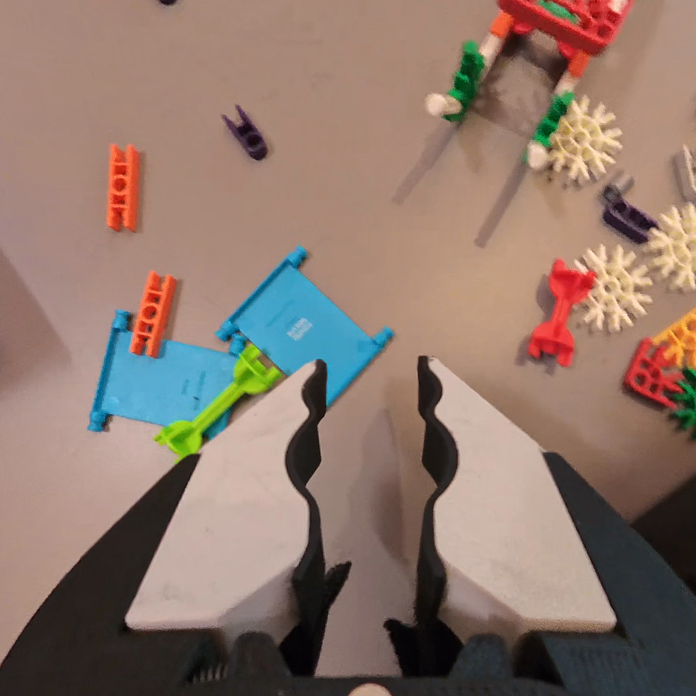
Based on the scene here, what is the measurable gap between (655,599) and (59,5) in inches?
12.66

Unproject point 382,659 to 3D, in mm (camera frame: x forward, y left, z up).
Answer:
(175, -16, -138)

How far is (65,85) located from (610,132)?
0.252 meters

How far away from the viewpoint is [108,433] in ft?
0.661

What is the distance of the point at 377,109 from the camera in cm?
22.3

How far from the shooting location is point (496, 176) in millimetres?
214

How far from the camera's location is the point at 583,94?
0.219 metres

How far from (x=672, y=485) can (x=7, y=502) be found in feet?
0.980

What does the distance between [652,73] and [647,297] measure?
0.109 m

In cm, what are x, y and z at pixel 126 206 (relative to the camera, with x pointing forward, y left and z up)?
(21.4, 9.7, 5.9)

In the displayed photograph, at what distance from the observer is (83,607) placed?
0.062m

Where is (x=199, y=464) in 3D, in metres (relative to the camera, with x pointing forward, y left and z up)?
(0.090, 0.030, -0.025)

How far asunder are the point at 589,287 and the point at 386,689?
0.615 feet

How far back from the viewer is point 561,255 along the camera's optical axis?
20.5 centimetres

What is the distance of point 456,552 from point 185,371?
16.5 centimetres

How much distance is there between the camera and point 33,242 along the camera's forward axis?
0.221 meters

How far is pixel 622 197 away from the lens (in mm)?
205

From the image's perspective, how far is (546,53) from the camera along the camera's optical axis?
0.734 ft
